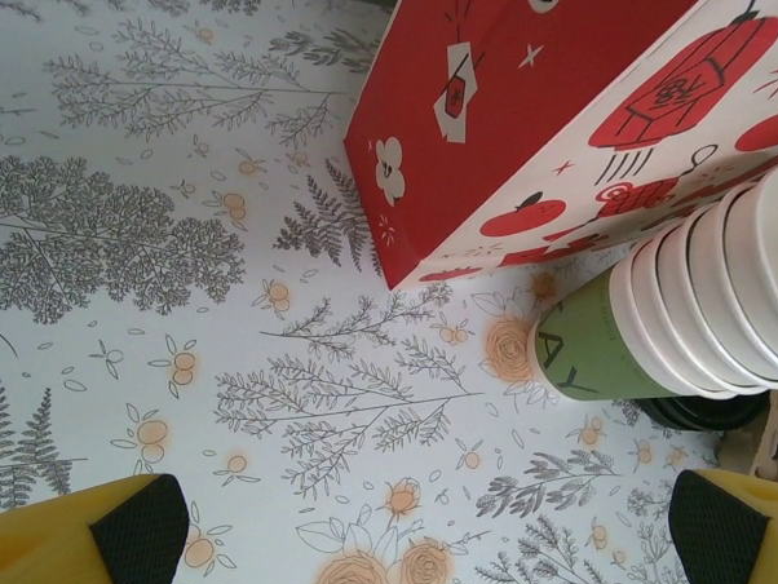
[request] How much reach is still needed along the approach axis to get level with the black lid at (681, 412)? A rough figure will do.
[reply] Approx. 8 in.
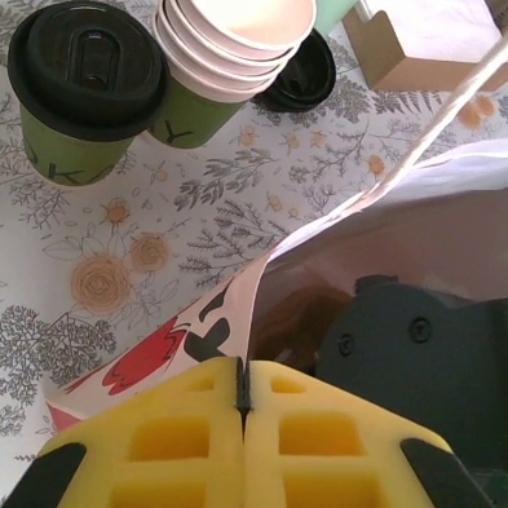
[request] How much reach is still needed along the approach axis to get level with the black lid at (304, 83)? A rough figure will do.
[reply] Approx. 16 in.
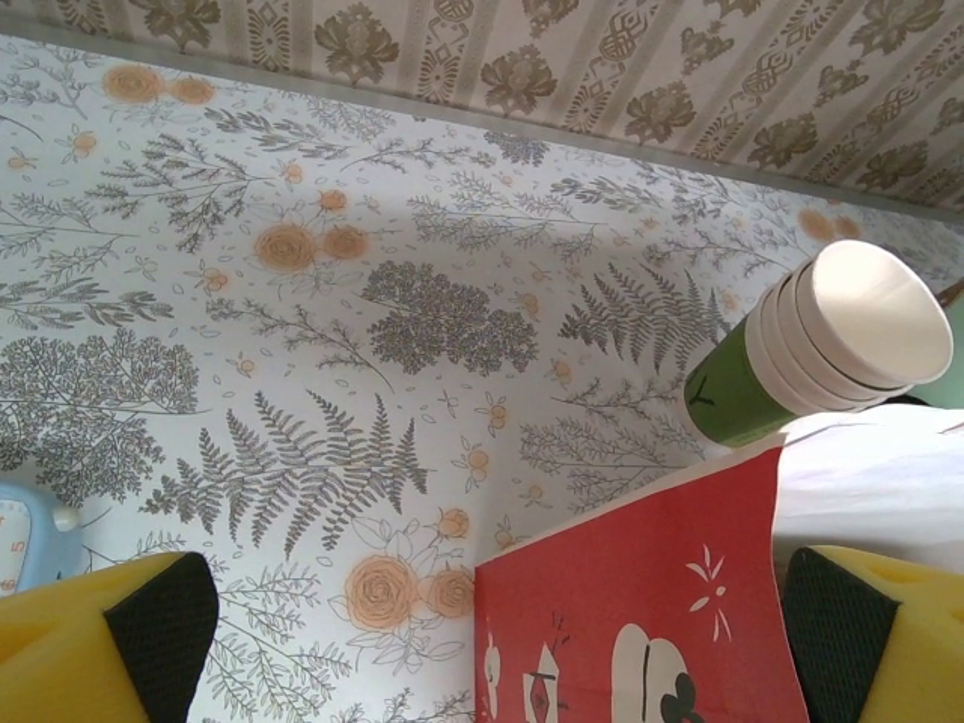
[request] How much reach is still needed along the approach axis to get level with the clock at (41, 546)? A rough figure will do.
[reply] Approx. 5 in.
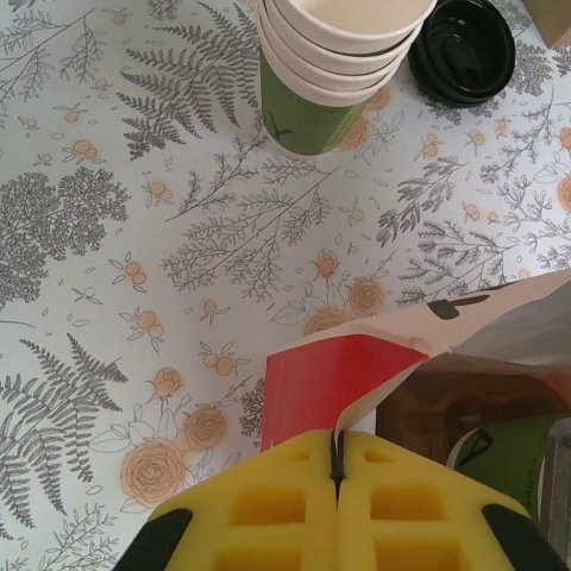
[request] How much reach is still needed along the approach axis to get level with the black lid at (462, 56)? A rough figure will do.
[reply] Approx. 14 in.
